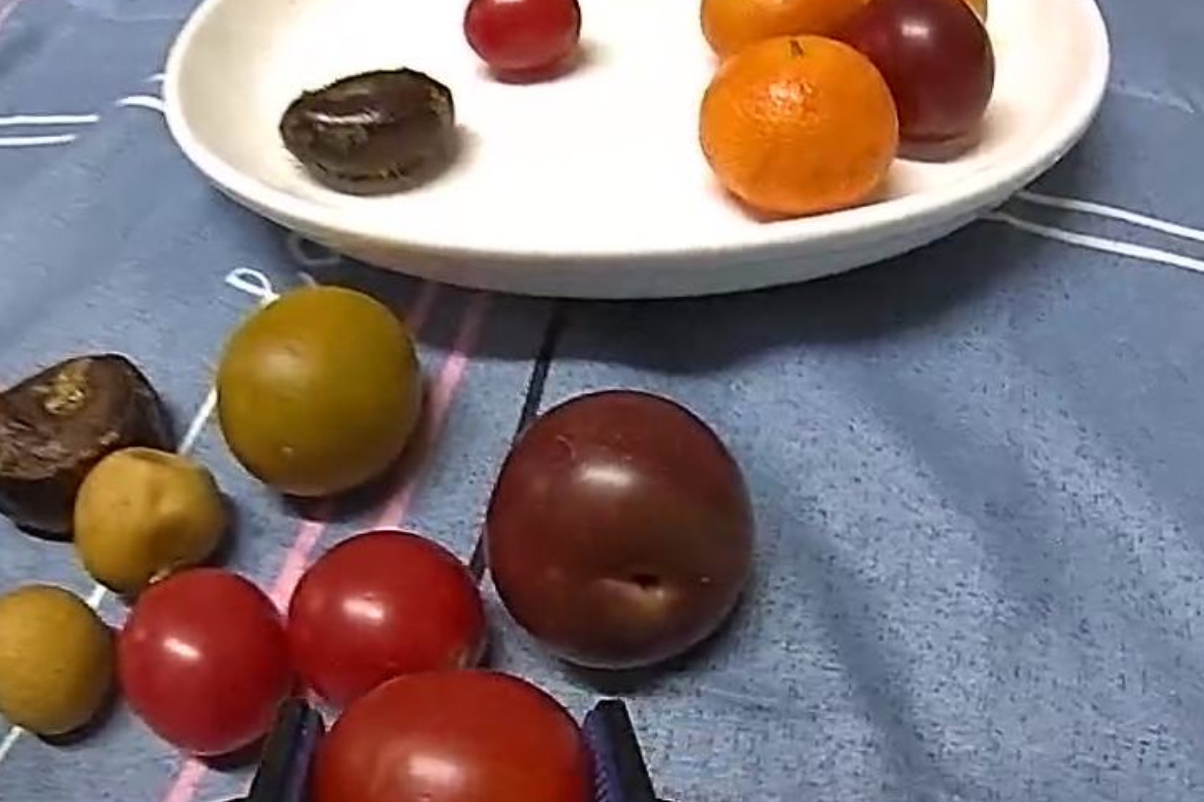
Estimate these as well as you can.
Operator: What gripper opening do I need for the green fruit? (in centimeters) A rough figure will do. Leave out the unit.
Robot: 4
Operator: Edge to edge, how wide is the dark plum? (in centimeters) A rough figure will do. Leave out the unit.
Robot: 4
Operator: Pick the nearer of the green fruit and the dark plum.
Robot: dark plum
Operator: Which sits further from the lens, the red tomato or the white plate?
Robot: white plate
